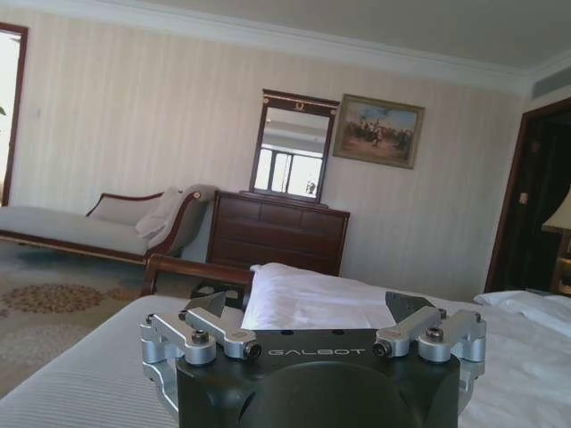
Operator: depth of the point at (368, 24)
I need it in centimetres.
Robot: Approximately 299.0 cm
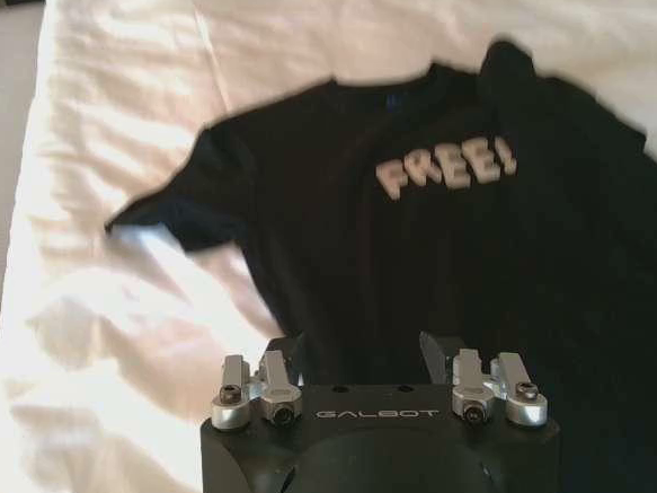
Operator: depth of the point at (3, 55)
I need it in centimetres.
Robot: Approximately 109.3 cm
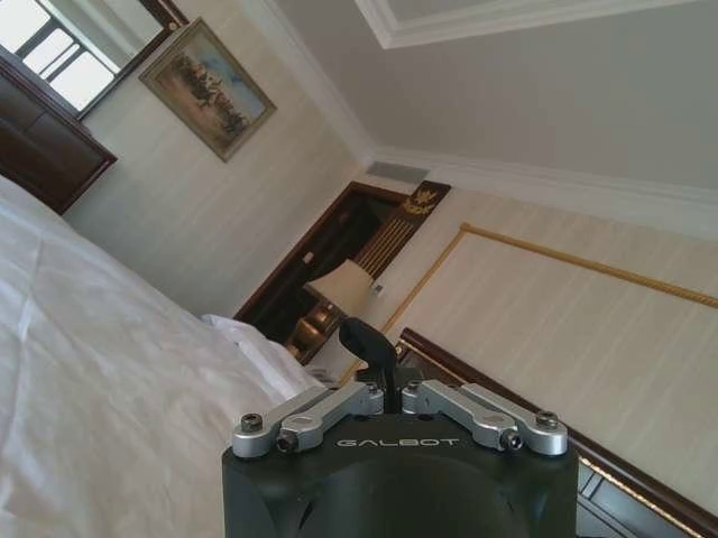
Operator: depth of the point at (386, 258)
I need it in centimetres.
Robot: Approximately 314.7 cm
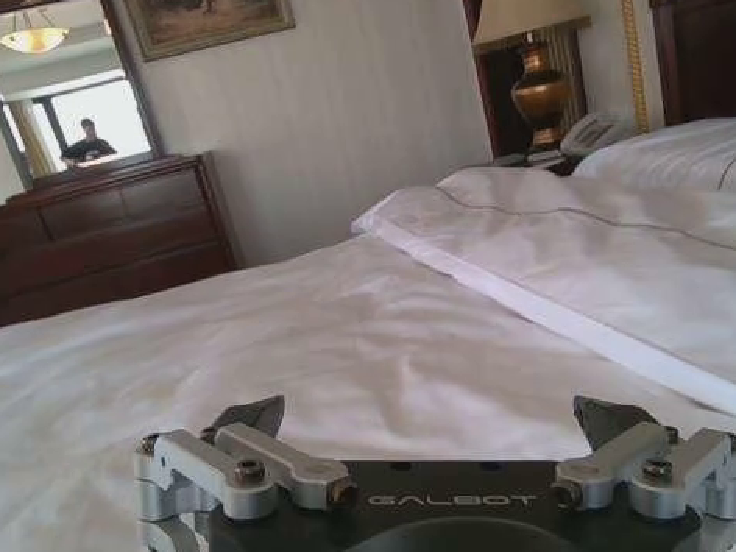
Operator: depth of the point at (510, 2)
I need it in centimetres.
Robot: Approximately 205.4 cm
